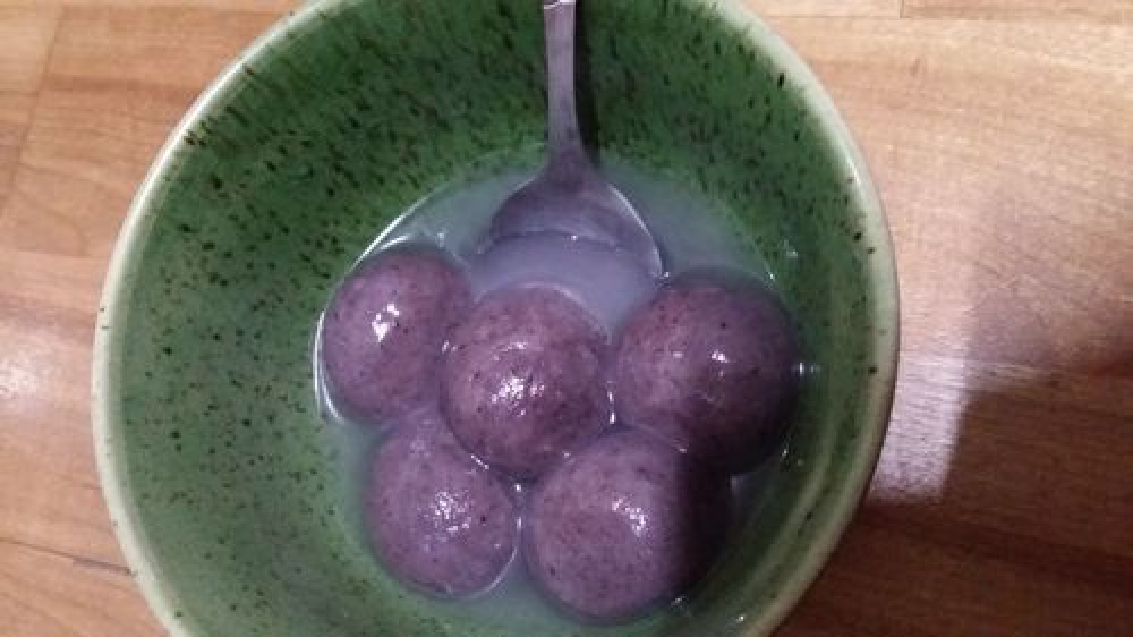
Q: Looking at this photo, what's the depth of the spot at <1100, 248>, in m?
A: It's about 0.330m away.
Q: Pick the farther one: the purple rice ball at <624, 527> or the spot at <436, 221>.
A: The spot at <436, 221>, I'd say.
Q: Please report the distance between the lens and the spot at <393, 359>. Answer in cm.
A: Roughly 33.7cm from the viewpoint.
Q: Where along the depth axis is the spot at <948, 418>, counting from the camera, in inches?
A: Estimated at 13.0in.
